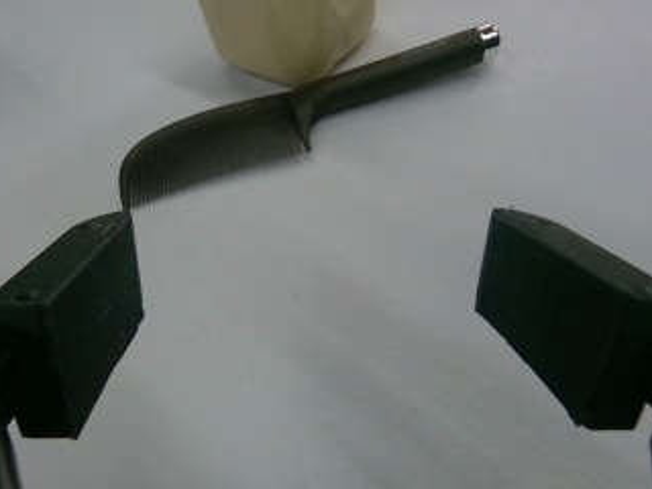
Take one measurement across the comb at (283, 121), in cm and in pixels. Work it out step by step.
Physical span ≈ 20.9 cm
Edge pixels: (122, 174), (486, 56)
Span in pixels = sqrt((486 - 122)^2 + (174 - 56)^2) = 383 px
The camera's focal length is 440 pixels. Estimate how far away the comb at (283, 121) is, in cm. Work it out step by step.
Distance from the camera = focal length * physical span / span in pixels = 440 * 20.9 / 383 = 24.0 cm
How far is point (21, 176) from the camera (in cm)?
27.1
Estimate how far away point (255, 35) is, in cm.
24.1
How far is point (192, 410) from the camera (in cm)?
17.0
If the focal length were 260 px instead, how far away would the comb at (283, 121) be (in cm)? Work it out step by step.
Distance from the camera = focal length * physical span / span in pixels = 260 * 20.9 / 383 = 14.2 cm
